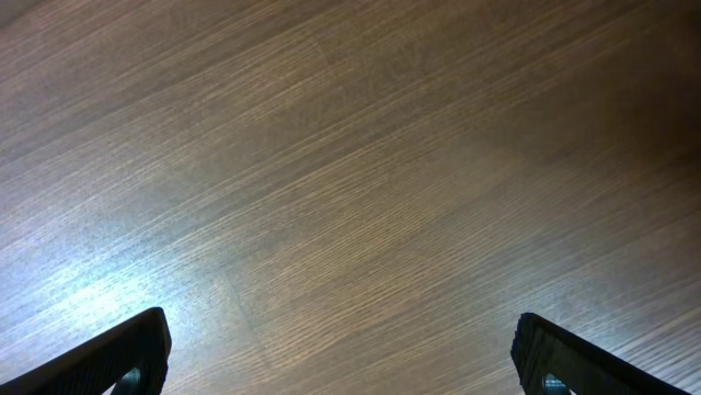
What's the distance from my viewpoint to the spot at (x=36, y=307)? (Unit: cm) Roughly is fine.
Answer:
32 cm
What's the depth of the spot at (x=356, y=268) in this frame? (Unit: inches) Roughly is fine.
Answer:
12 in
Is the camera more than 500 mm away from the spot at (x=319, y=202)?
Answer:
No
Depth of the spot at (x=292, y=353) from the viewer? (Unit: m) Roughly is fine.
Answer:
0.31 m
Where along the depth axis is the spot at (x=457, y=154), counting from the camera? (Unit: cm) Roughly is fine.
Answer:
30 cm
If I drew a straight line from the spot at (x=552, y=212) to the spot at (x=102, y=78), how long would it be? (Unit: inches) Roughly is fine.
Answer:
16 in
